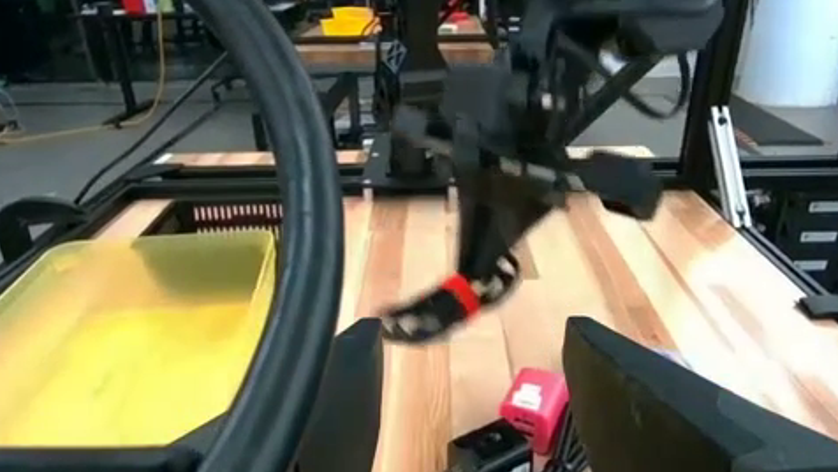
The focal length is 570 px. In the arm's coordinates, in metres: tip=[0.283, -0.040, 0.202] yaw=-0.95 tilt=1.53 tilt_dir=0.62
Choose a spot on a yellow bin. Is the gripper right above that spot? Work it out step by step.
Yellow bin: at (101, 360)
Where the gripper would land: below the image
Gap right in the image: about -0.266 m
Gap up in the image: about 0.276 m
Image right, in the arm's axes = (cos(yaw), sin(yaw)) = (cos(-0.95), sin(-0.95)) = (0.582, -0.813)
Image up, in the arm's axes = (-sin(yaw), cos(yaw)) = (0.813, 0.582)
Move = gap right * image right + gap up * image up = -0.266 * (0.582, -0.813) + 0.276 * (0.813, 0.582) = (0.070, 0.377) m
New position = tip + move = (0.283, -0.040) + (0.070, 0.377) = (0.353, 0.337) m
Length of the move = sqrt(0.070^2 + 0.377^2) = 0.383 m
Lined up (within 0.02 m)? 0.383 >= 0.02, so no
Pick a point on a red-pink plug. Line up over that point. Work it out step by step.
Red-pink plug: at (536, 404)
Where the gripper would land: below the image
Gap right in the image: about 0.054 m
Gap up in the image: about 0.189 m
Image right, in the arm's axes = (cos(yaw), sin(yaw)) = (cos(-0.95), sin(-0.95)) = (0.582, -0.813)
Image up, in the arm's axes = (-sin(yaw), cos(yaw)) = (0.813, 0.582)
Move = gap right * image right + gap up * image up = 0.054 * (0.582, -0.813) + 0.189 * (0.813, 0.582) = (0.185, 0.066) m
New position = tip + move = (0.283, -0.040) + (0.185, 0.066) = (0.468, 0.026) m
Length of the move = sqrt(0.185^2 + 0.066^2) = 0.196 m
Lined up already (within 0.02 m)? 0.196 >= 0.02, so no
